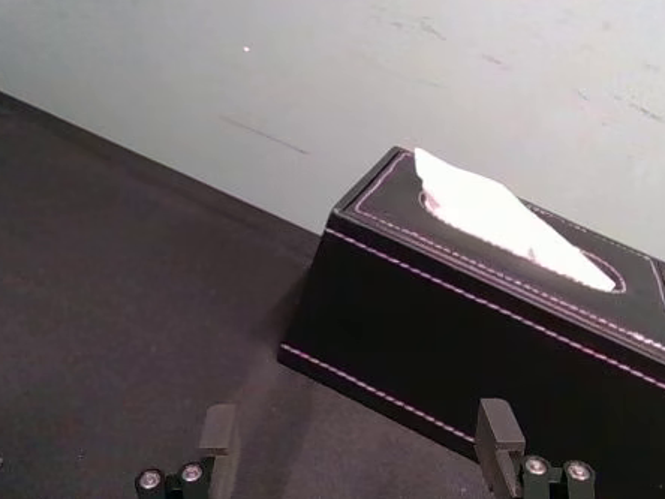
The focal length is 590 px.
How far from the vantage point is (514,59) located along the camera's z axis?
596mm

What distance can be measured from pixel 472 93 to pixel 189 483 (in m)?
0.55

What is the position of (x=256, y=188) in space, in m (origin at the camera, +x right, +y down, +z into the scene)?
(-0.097, -0.079, 0.755)

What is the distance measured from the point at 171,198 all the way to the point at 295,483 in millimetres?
241

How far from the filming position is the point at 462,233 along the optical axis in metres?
0.30

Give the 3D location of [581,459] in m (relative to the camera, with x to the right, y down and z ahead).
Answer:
(0.118, 0.099, 0.281)

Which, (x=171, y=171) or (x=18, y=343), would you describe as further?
(x=171, y=171)

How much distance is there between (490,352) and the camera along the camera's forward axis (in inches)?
10.74

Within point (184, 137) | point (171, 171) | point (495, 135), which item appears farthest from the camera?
point (184, 137)

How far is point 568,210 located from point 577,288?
38.8 cm

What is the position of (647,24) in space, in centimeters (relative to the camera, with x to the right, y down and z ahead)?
(29.4, -21.0, 55.0)

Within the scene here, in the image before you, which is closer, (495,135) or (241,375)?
(241,375)

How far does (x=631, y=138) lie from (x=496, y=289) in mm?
425

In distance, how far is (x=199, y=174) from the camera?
77.5 cm

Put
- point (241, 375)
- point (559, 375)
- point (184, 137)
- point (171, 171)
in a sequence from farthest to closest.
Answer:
point (184, 137) > point (171, 171) > point (241, 375) > point (559, 375)

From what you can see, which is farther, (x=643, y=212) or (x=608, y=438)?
(x=643, y=212)

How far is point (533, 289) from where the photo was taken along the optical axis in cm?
26.8

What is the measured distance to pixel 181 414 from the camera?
0.27 m

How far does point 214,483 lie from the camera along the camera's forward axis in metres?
0.15

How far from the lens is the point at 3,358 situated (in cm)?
26.0

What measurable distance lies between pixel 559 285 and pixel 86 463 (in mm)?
221

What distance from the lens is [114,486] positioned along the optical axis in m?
0.23

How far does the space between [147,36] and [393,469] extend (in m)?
0.63
